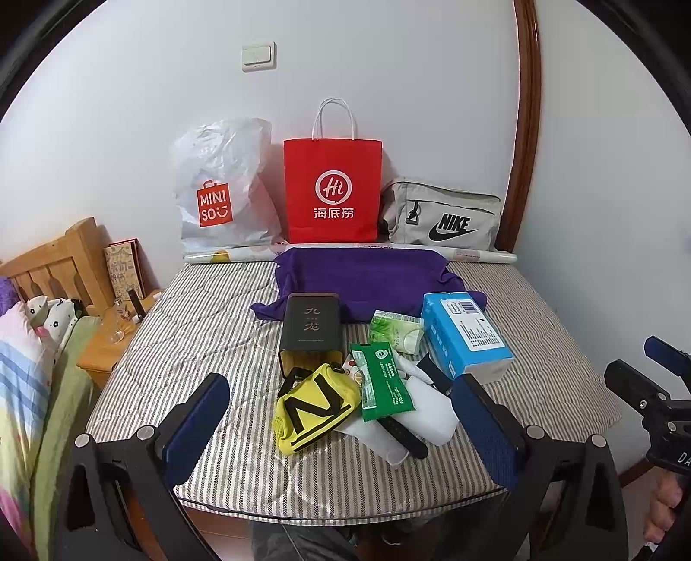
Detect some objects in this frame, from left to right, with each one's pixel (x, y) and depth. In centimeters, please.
1. white plastic bag: [222, 200], 51.5 cm
2. white tube: [256, 253], 58.4 cm
3. yellow pouch: [319, 403], 27.4 cm
4. red paper bag: [333, 185], 58.2 cm
5. purple towel: [365, 280], 54.2 cm
6. green wipes packet: [385, 394], 27.3 cm
7. green wipes packet: [404, 333], 37.2 cm
8. beige Nike bag: [414, 211], 62.6 cm
9. white tube: [434, 419], 26.2 cm
10. blue tissue pack: [462, 339], 33.1 cm

